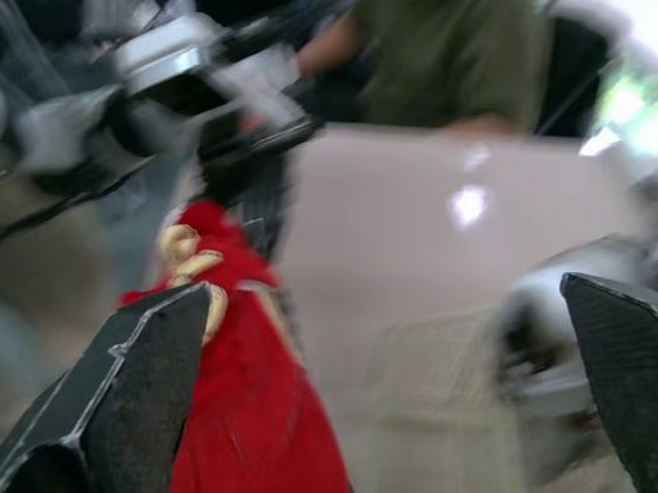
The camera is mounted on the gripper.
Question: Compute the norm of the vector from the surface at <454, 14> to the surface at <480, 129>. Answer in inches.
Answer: 8.3 in

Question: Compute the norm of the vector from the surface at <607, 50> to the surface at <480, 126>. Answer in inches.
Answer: 12.2 in

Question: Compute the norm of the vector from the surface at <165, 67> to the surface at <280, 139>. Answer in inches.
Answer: 2.7 in

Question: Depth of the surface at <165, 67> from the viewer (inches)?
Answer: 9.5 in

